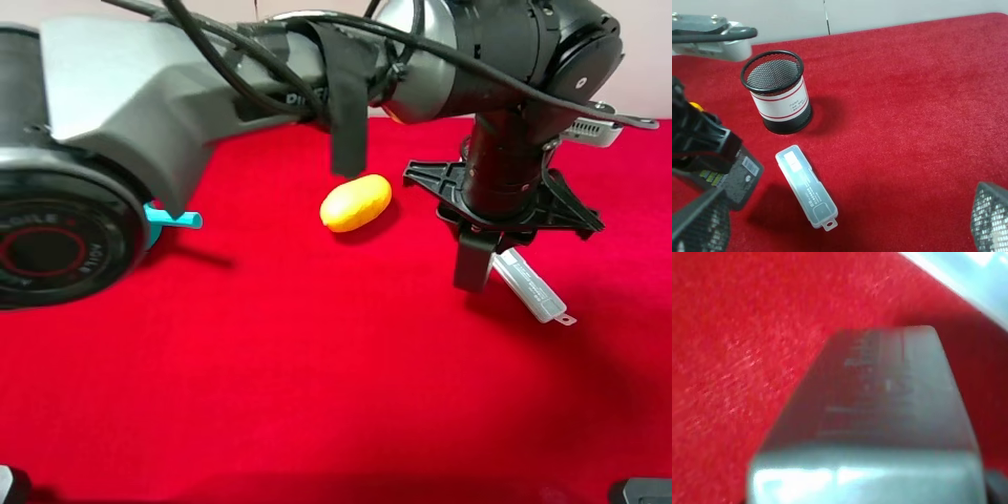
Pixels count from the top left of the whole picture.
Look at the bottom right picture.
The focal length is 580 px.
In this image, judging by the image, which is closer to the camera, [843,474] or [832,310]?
[843,474]

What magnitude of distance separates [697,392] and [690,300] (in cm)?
2.9

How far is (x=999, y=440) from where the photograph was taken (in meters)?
0.19

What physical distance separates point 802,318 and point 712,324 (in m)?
0.03

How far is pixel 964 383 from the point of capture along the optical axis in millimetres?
188

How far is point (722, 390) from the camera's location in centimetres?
19.0

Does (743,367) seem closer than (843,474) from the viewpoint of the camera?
No

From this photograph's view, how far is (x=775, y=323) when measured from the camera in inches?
7.46

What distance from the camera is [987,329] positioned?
7.38 inches

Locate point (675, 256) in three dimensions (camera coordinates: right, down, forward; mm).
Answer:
(-52, -39, 190)

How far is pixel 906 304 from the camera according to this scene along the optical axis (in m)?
0.19

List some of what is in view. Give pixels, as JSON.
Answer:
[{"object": "bottle", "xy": [869, 455]}]

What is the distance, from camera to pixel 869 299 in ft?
0.62

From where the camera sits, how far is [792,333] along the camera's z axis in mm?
189

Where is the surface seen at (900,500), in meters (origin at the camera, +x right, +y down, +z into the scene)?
(0.008, 0.017, 0.082)
